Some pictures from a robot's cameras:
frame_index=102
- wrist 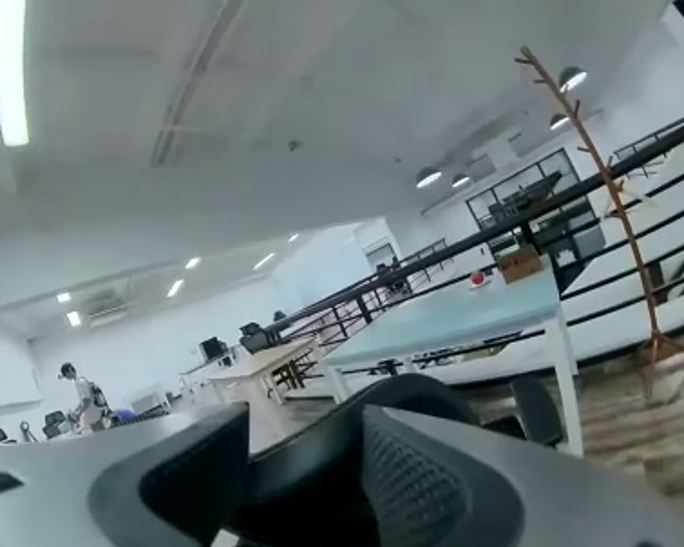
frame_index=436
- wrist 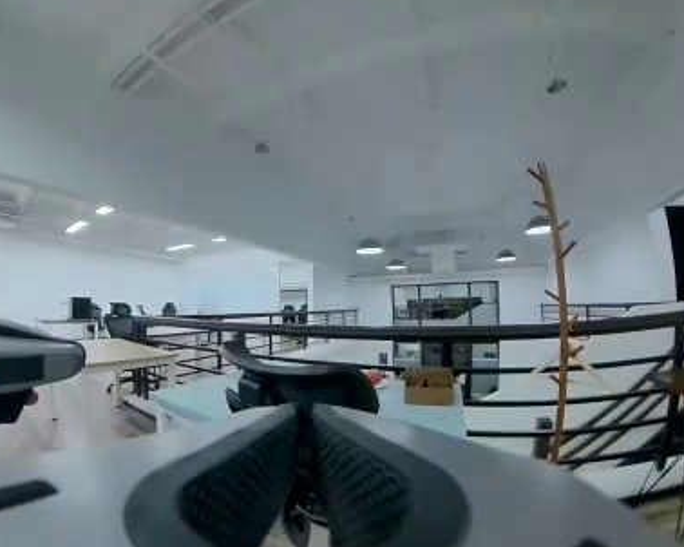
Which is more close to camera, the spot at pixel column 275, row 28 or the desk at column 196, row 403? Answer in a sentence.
Of the spot at pixel column 275, row 28 and the desk at column 196, row 403, the shallower in depth is the desk at column 196, row 403.
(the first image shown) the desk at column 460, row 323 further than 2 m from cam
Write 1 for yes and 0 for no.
0
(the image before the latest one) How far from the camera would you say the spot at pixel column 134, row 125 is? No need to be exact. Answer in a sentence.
Looking through the camera, the spot at pixel column 134, row 125 is about 2.2 m away.
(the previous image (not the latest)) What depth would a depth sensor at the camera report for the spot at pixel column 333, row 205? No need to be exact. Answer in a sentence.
The distance from the camera to the spot at pixel column 333, row 205 comes out to 5.0 m.
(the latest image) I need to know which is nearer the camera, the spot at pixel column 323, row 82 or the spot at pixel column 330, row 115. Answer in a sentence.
Of the spot at pixel column 323, row 82 and the spot at pixel column 330, row 115, the camera is closer to the spot at pixel column 323, row 82.
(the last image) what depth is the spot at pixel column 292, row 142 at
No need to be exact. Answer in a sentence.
The distance between the lens and the spot at pixel column 292, row 142 is 3.8 m.
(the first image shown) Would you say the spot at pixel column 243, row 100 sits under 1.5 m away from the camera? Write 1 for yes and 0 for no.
0
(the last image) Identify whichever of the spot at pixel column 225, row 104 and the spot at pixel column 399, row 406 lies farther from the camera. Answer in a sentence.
From the camera's viewpoint, the farther of the spot at pixel column 225, row 104 and the spot at pixel column 399, row 406 is the spot at pixel column 225, row 104.
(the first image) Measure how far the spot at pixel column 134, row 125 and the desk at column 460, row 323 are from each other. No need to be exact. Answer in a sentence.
The distance from the spot at pixel column 134, row 125 to the desk at column 460, row 323 is 3.4 m.
